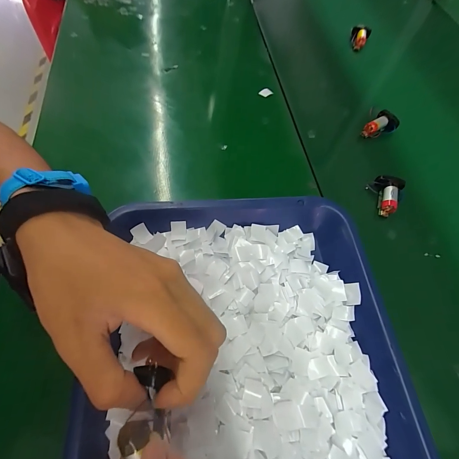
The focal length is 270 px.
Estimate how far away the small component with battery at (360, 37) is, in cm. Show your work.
Endpoints: (359, 25), (359, 51)
Actual size ≈ 4.7 cm
Size in the image = 51 - 25 = 26 px
Distance = focal length × actual size / size in the image = 270 × 4.7 / 26 = 48.8 cm
